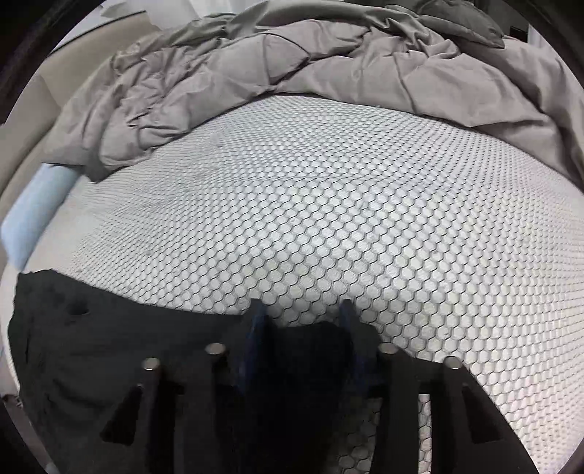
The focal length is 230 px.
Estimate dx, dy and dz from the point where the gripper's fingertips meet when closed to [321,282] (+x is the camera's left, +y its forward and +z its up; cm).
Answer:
(-1.4, 1.4, 1.4)

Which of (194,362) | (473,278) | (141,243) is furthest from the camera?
(141,243)

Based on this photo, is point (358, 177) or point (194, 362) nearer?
point (194, 362)

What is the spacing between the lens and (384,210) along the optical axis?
0.167 meters

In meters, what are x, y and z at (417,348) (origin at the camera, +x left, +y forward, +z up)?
(-0.072, 0.110, -0.060)

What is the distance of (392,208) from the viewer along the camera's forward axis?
0.166 m

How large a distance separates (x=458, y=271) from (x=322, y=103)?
315 millimetres

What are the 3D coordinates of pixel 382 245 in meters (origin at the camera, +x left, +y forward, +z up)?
(-0.060, 0.150, 0.001)

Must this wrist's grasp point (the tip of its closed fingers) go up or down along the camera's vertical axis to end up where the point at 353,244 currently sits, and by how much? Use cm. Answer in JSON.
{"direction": "up", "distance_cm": 3.9}

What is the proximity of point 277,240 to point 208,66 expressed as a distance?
0.431m

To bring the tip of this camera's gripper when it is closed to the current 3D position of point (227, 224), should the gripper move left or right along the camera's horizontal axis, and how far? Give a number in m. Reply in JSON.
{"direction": "left", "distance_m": 0.063}

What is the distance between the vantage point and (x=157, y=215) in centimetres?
22.3

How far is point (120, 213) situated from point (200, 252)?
20.9cm

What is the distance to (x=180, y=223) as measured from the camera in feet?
0.671

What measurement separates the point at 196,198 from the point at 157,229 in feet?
0.181

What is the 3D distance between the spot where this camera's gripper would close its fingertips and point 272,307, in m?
0.020

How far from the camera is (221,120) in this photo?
1.114 ft

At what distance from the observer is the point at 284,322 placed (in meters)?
0.132

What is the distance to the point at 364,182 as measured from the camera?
0.616ft

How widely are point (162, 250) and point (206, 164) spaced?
0.445 feet

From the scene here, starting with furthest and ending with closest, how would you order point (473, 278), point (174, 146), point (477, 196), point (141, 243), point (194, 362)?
point (174, 146) > point (141, 243) > point (477, 196) > point (473, 278) > point (194, 362)

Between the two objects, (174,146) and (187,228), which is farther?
(174,146)

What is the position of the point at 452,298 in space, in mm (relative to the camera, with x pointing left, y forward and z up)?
(-104, 120, -34)

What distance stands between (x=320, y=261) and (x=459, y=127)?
12.03 inches

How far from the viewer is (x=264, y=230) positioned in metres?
0.176

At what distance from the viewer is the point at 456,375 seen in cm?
5.6

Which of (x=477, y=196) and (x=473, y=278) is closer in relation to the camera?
(x=473, y=278)
